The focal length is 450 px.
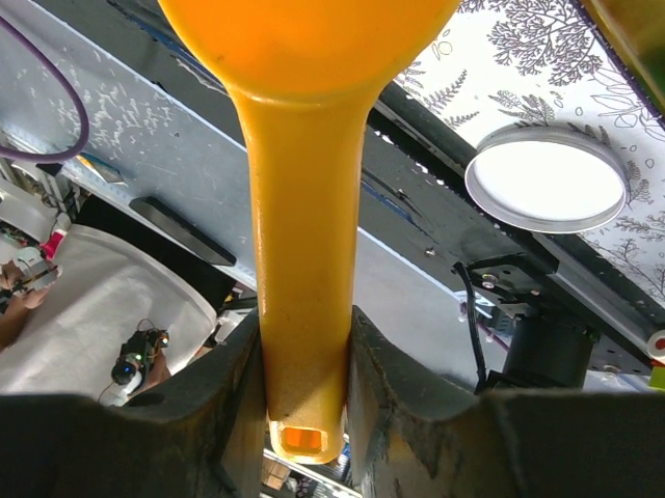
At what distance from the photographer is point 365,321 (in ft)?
0.391

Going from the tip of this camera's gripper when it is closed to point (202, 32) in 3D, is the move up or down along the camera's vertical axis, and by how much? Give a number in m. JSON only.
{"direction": "up", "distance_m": 0.055}

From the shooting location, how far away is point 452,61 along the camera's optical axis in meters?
0.229

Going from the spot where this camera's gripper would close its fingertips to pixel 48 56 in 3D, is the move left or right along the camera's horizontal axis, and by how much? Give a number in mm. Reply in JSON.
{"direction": "left", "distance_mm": 245}

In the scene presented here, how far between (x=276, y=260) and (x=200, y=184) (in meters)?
0.432

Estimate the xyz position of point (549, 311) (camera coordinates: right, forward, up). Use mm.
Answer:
(182, 386, -53)

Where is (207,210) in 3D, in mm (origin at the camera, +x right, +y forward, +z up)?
(-158, 558, 49)

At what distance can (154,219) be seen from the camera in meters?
0.650

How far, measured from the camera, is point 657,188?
0.807 feet

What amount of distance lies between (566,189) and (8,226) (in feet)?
3.190

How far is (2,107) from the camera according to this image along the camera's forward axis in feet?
1.804

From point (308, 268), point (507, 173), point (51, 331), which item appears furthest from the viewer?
point (51, 331)

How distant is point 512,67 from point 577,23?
33 millimetres

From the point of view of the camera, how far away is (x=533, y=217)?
0.303 m

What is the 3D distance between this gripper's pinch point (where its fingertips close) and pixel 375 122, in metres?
0.184

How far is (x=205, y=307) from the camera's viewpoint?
3.199ft

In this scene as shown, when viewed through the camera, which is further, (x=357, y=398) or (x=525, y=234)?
(x=525, y=234)

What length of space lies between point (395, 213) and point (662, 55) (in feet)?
0.695

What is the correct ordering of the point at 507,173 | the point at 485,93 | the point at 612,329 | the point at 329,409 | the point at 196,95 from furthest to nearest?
1. the point at 612,329
2. the point at 196,95
3. the point at 507,173
4. the point at 485,93
5. the point at 329,409

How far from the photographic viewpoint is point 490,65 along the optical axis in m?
0.222

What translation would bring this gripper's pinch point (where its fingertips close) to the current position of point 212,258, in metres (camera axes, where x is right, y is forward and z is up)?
(-0.183, 0.558, 0.004)

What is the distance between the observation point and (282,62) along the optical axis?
7.2 cm

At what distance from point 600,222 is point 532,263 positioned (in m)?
0.091

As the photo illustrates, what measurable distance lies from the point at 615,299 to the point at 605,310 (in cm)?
1.8

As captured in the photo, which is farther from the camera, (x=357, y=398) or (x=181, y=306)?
(x=181, y=306)

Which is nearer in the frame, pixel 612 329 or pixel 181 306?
pixel 612 329

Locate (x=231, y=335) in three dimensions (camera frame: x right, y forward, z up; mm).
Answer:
(-25, 110, -22)
